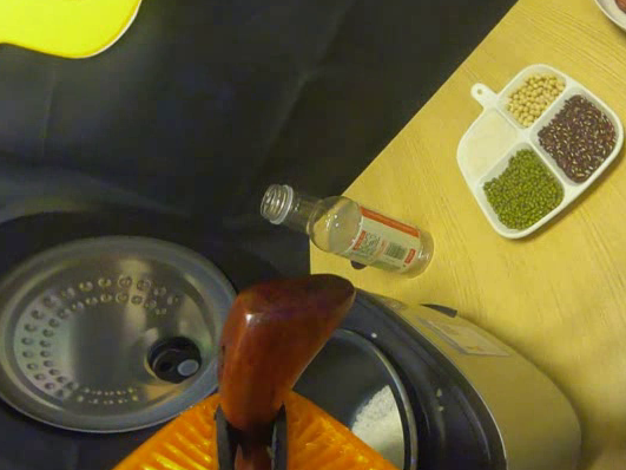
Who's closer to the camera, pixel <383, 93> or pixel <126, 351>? pixel <126, 351>
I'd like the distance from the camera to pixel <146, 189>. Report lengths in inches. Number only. 23.7
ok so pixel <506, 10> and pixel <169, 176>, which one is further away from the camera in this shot pixel <169, 176>
